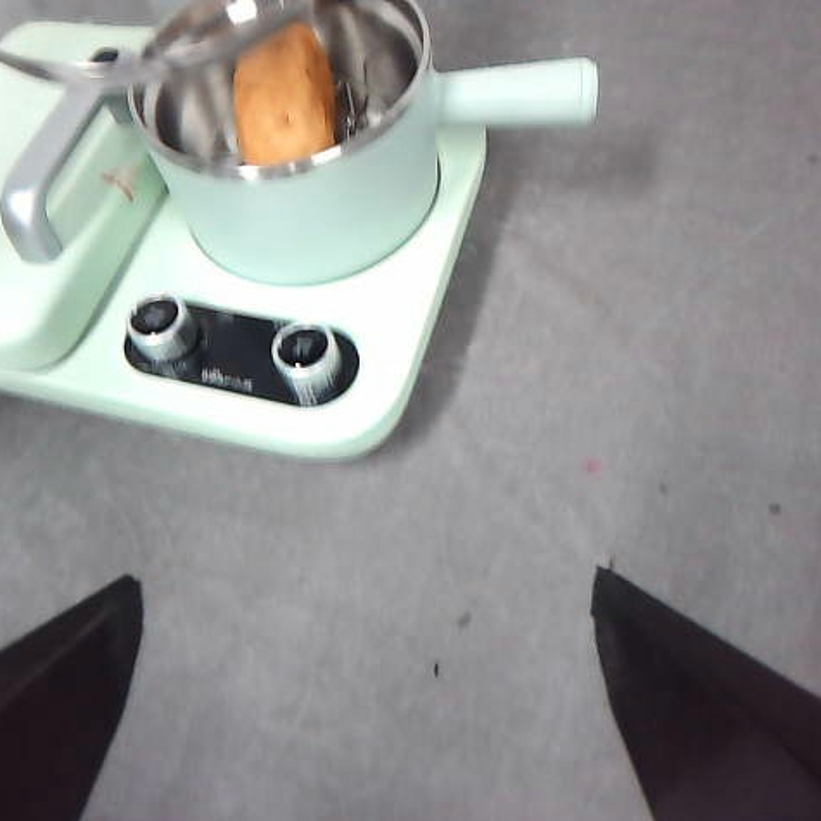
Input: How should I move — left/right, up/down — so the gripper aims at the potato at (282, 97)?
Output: 4.2cm left, then 7.7cm up.
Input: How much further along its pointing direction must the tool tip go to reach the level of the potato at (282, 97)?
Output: Approx. 31.1cm.
